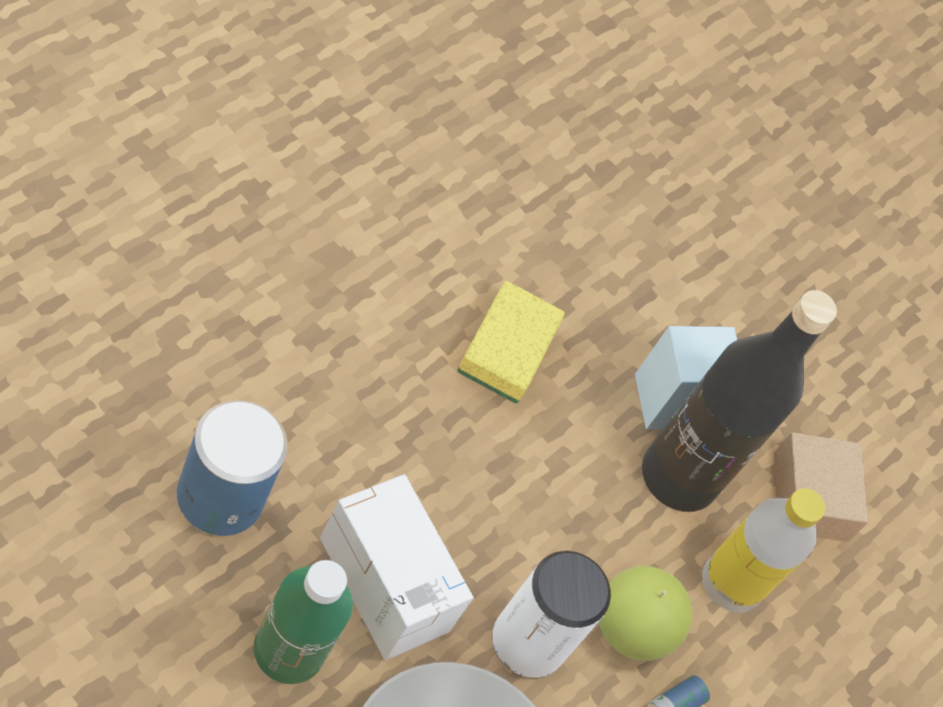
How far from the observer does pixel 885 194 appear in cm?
202.7

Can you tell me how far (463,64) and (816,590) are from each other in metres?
0.62

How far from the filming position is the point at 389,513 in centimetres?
160.3

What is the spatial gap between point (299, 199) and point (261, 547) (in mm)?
356

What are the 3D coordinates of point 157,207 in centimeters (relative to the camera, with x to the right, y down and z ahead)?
(-28.4, -13.2, 177.8)

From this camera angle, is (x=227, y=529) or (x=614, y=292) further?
(x=614, y=292)

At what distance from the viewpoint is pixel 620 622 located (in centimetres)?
163.6

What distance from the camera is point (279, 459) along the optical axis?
1563mm

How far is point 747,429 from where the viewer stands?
163.7cm

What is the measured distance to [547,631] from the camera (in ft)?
5.14

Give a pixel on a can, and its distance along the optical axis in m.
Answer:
(551, 614), 1.549 m

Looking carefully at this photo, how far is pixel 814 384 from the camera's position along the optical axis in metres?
1.88

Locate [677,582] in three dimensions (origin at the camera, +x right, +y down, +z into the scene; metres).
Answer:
(0.173, 0.193, 1.658)

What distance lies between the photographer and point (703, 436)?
167.2cm

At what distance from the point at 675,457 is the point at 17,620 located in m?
0.57

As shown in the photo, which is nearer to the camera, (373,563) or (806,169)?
(373,563)

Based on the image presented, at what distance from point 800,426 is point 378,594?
484 millimetres

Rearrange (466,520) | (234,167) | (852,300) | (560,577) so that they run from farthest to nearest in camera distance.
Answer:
(852,300)
(234,167)
(466,520)
(560,577)
